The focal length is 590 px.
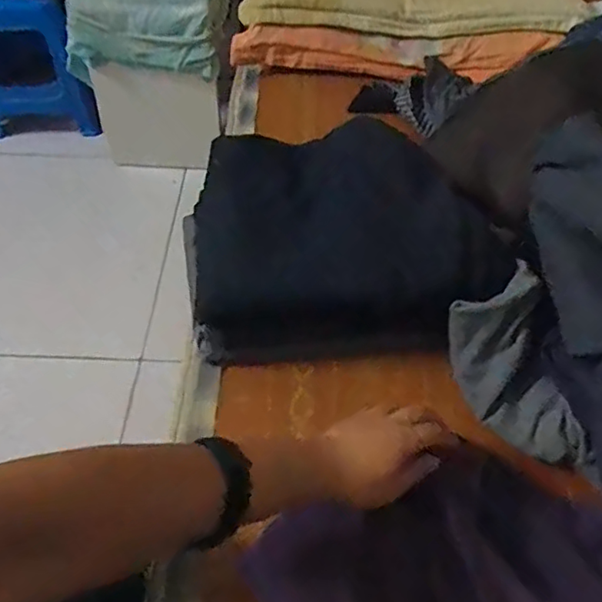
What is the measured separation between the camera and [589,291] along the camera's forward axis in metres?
0.631

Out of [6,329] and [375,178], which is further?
[6,329]

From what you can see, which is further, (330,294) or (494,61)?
(494,61)

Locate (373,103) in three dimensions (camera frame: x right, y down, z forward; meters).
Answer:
(0.141, -0.386, 1.120)

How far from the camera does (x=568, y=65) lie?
88.3cm

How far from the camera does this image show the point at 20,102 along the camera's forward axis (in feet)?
4.767

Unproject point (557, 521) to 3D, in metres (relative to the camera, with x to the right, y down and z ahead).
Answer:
(0.275, 0.235, 0.645)

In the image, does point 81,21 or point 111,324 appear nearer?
point 81,21

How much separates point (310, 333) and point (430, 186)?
24.2 cm

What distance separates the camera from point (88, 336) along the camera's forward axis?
1.570 m

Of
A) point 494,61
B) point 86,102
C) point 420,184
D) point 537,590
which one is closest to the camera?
point 537,590

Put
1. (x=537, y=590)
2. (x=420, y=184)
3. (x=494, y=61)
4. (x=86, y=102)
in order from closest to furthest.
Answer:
(x=537, y=590) < (x=420, y=184) < (x=494, y=61) < (x=86, y=102)

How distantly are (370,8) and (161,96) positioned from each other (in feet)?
1.692

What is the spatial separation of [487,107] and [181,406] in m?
0.648

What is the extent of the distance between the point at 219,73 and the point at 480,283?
32.85 inches

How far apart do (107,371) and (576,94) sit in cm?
95.8

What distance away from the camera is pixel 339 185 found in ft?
2.489

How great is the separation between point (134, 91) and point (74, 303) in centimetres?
58.5

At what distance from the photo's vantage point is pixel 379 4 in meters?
1.170

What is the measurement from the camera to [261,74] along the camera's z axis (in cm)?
115.3

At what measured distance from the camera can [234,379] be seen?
0.751 m

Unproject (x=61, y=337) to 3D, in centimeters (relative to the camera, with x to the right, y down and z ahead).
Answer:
(-65.3, 9.9, 159.8)

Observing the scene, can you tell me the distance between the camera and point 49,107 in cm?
147.5
